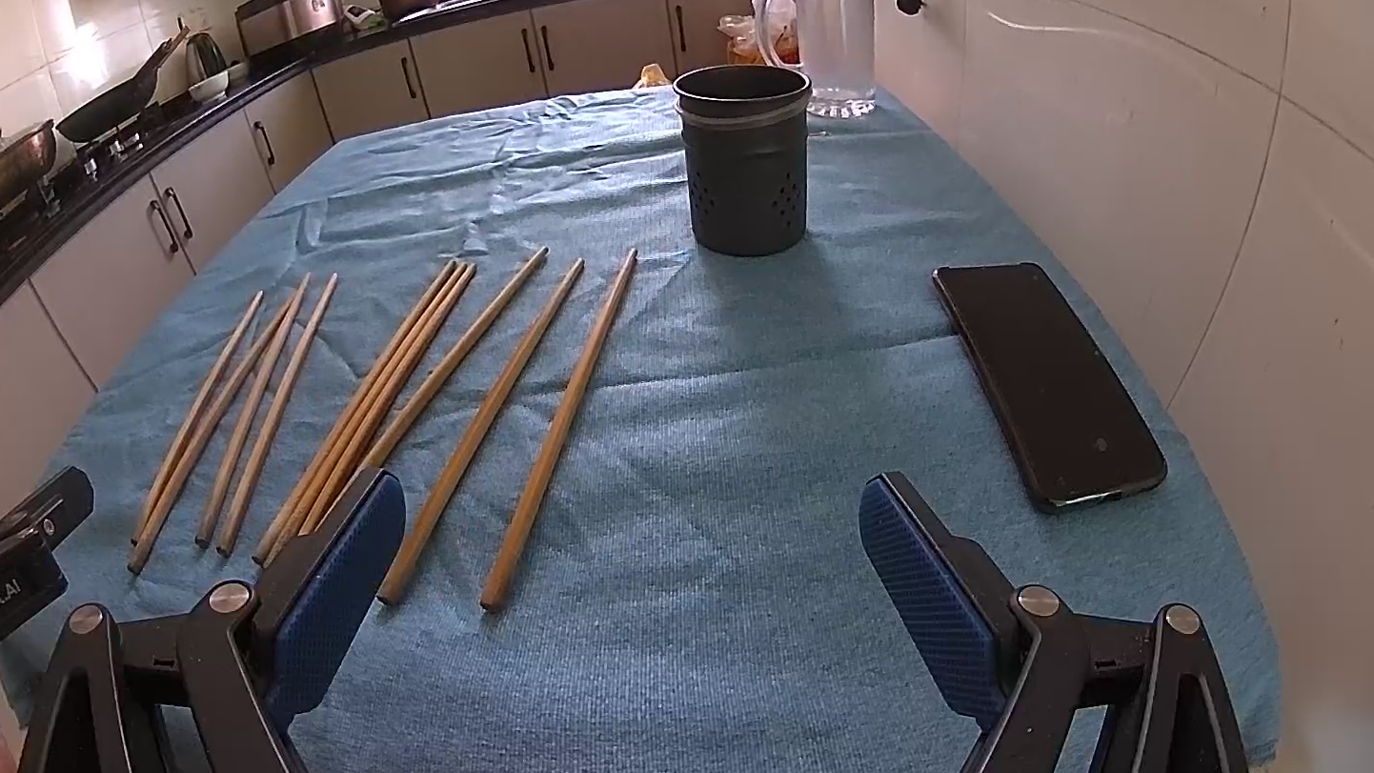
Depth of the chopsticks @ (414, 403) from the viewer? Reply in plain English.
About 10.7 inches from the camera.

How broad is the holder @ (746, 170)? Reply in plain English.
Probably around 2.8 inches.

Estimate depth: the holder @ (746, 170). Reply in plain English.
12.4 inches, roughly.

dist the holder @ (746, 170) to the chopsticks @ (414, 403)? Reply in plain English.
8.5 inches

